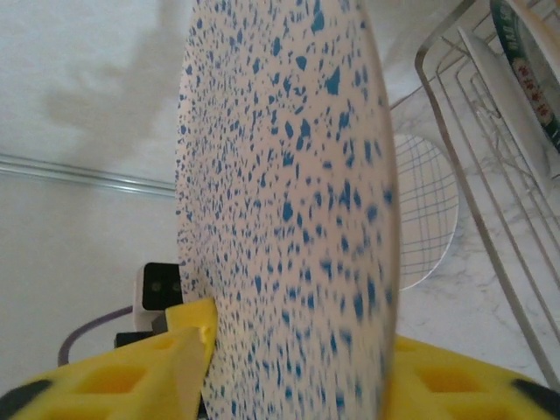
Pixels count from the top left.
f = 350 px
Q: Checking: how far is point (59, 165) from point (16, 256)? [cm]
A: 21.1 cm
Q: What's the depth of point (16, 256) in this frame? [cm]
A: 70.7 cm
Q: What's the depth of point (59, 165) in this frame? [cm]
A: 76.3 cm
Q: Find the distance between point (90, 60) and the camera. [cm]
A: 46.3 cm
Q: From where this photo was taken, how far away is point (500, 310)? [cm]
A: 39.7 cm
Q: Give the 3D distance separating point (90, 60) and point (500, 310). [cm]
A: 60.9 cm
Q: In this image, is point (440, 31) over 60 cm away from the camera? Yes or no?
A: no
